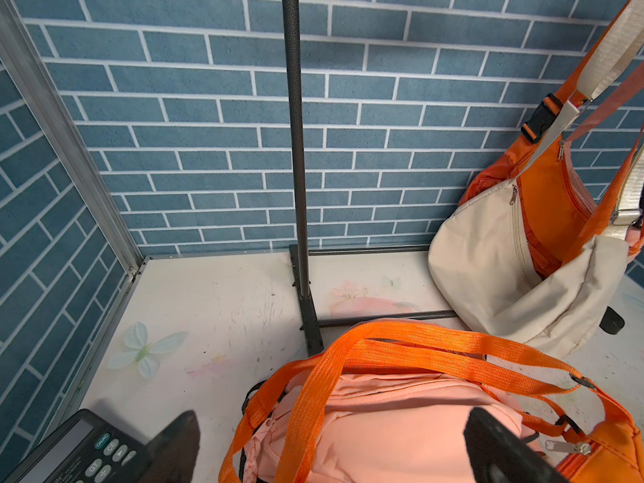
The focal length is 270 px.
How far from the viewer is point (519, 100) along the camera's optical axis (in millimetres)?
537

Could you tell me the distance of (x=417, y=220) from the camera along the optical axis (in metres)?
0.679

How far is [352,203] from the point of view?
0.612 metres

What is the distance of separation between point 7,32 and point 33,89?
0.061 m

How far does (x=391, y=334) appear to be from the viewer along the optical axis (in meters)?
0.291

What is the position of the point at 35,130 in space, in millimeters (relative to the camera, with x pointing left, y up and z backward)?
(431, 157, -437)

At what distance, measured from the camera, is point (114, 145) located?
0.477 meters

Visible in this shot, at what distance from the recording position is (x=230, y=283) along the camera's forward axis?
56.1 cm

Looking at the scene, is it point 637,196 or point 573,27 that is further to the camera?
point 573,27

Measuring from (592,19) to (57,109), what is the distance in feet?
2.917

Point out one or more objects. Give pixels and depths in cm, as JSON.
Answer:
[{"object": "cream bag", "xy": [498, 259], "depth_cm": 54.5}]

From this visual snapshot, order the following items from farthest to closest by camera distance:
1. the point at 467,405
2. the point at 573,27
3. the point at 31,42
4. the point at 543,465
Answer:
the point at 573,27 > the point at 31,42 > the point at 467,405 > the point at 543,465

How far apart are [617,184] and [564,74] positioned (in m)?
0.266

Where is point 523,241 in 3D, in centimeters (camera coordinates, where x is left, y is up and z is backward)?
(-40.7, -0.2, -53.1)

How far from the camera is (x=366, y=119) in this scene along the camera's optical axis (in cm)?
50.7

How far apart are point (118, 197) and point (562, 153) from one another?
33.13 inches

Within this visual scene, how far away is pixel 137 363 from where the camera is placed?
0.425 metres

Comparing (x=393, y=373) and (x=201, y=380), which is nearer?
(x=393, y=373)
